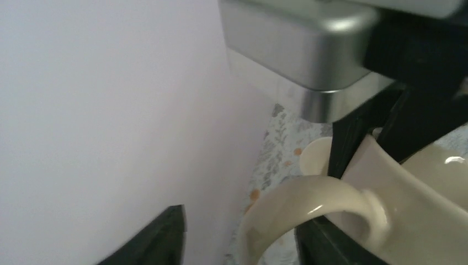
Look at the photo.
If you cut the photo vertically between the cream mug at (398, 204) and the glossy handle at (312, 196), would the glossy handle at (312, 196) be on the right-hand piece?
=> no
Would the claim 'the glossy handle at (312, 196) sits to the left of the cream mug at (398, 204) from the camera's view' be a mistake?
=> no
